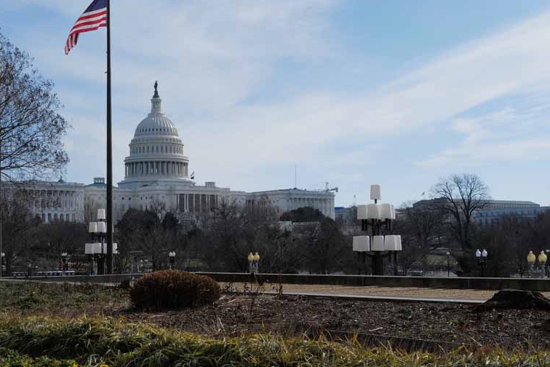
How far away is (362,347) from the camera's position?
8.15 meters

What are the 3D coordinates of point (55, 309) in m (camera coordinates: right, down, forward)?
(-3.86, 2.21, 14.06)

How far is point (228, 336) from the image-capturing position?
31.0 feet

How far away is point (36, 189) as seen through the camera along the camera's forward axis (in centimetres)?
2803

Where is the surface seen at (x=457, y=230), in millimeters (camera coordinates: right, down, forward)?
(17534, 4519, 78644)

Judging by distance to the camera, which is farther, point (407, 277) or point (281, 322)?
point (407, 277)

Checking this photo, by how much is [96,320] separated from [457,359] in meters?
4.99

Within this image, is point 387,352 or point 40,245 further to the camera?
point 40,245

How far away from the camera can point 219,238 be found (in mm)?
66029

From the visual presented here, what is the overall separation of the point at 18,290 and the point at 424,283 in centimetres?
951

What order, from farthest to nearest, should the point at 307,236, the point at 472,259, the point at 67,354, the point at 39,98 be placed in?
the point at 307,236 > the point at 472,259 > the point at 39,98 > the point at 67,354

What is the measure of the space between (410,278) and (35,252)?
58.5 metres

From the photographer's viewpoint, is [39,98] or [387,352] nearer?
[387,352]

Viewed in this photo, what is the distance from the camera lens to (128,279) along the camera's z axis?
901 inches

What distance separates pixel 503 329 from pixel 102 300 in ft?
28.5

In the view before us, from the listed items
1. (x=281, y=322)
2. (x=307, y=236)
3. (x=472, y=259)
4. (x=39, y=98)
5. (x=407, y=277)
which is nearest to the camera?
(x=281, y=322)

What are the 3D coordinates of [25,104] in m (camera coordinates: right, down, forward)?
(-7.53, -2.38, 24.01)

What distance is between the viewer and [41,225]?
3048 inches

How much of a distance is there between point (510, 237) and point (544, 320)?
225 ft

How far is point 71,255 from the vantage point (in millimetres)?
72688

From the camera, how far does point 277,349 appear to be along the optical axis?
313 inches

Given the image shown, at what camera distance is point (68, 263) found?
68472mm

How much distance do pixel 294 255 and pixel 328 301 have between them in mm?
45704
